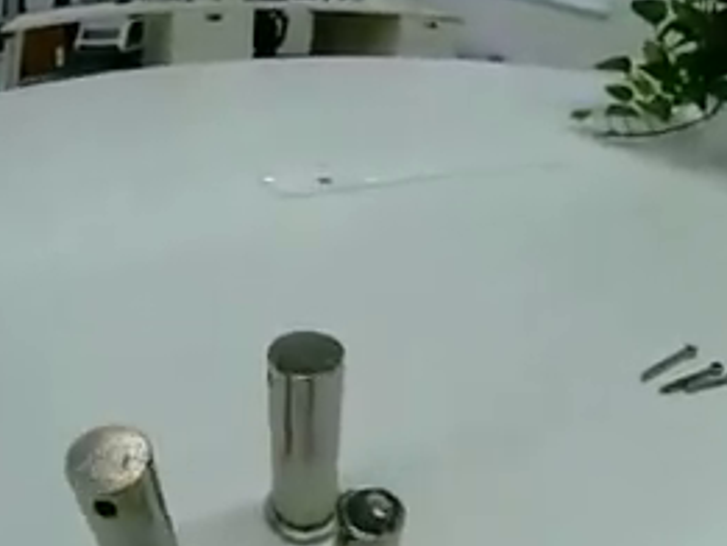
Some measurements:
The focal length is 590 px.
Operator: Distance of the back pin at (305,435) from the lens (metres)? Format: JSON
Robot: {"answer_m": 0.149}
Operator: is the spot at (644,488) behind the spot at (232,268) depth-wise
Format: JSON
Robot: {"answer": false}
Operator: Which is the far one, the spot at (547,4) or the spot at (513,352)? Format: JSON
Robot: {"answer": "spot at (547,4)"}
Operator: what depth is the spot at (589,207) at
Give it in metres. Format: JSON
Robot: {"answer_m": 0.458}
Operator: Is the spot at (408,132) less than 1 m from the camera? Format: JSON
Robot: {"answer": true}
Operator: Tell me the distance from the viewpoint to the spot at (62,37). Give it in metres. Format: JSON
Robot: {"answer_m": 3.962}
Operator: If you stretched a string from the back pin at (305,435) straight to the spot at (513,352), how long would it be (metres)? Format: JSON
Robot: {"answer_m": 0.145}
